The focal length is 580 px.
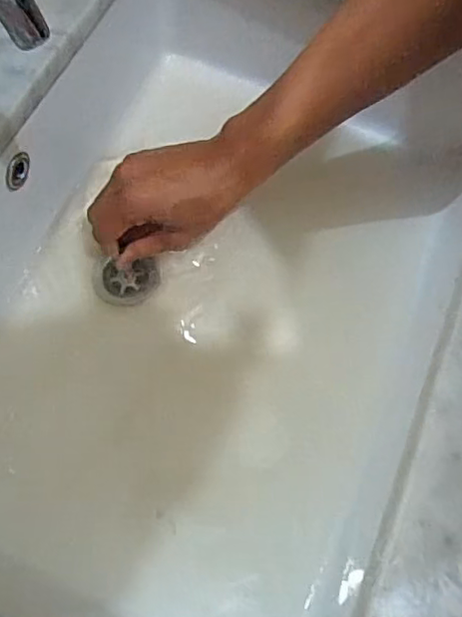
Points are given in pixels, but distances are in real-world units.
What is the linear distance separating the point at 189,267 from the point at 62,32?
20.0 centimetres

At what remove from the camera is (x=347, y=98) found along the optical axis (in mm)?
397

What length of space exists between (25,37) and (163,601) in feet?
1.120

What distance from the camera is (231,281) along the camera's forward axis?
0.477 metres

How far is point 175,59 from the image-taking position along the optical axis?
1.727 ft

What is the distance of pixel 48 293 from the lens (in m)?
0.454

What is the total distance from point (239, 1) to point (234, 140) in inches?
5.25

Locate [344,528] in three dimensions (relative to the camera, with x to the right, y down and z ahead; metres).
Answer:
(0.075, 0.148, 0.413)

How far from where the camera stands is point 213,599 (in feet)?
1.267

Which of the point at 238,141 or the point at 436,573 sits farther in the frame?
the point at 238,141

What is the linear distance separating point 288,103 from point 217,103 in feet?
0.536

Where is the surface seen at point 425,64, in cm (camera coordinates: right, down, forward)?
(12.6, -16.2, 38.5)

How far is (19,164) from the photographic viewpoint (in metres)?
0.382

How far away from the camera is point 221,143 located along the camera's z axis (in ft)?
1.430

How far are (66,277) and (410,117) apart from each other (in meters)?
0.330

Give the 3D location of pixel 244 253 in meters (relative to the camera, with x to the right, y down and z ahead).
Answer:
(0.010, -0.048, 0.482)

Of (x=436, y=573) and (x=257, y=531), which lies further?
(x=257, y=531)

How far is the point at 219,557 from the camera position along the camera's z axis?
40.2 cm

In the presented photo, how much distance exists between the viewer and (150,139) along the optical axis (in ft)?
1.815

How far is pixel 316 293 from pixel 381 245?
0.065 m
